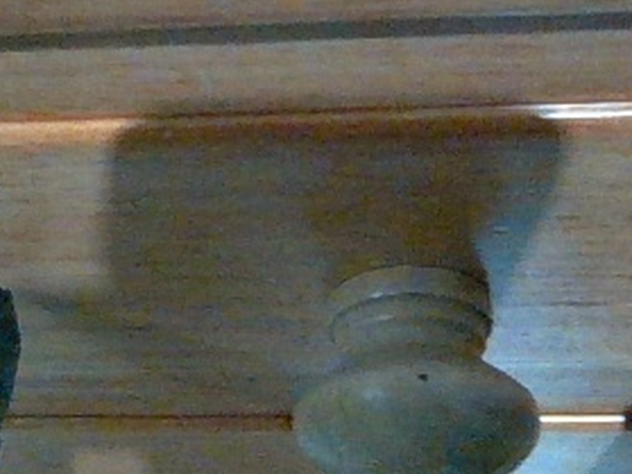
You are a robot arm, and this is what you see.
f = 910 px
Say which is more distant from the camera: pixel (596, 78) or pixel (612, 257). Answer in a sentence.
Pixel (612, 257) sits farther back.
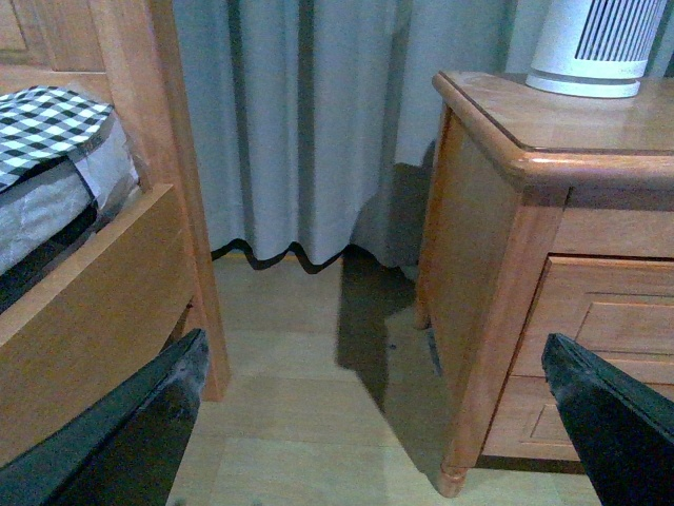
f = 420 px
Say which is more distant from the camera: pixel (629, 308) or pixel (330, 463). Answer in a sentence.
Pixel (330, 463) sits farther back.
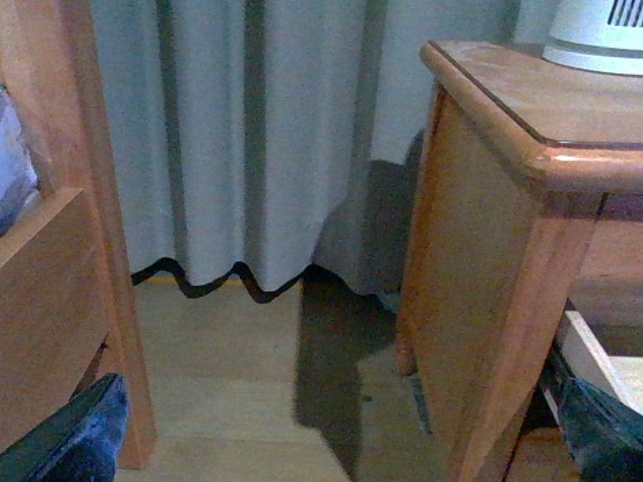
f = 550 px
Say which is more distant from the camera: pixel (61, 283) or pixel (251, 342). Answer in a sentence.
Pixel (251, 342) sits farther back.
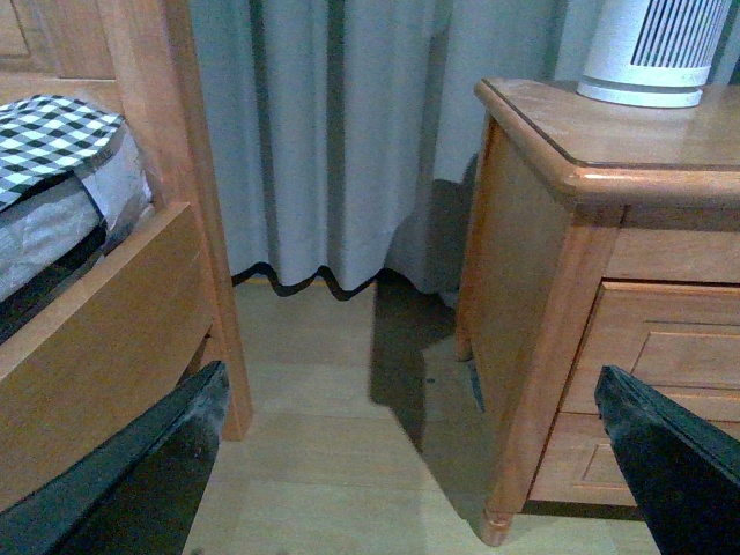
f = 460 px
Say which is more distant from the camera: pixel (275, 156) or pixel (571, 178). Answer in a sentence.
Pixel (275, 156) sits farther back.
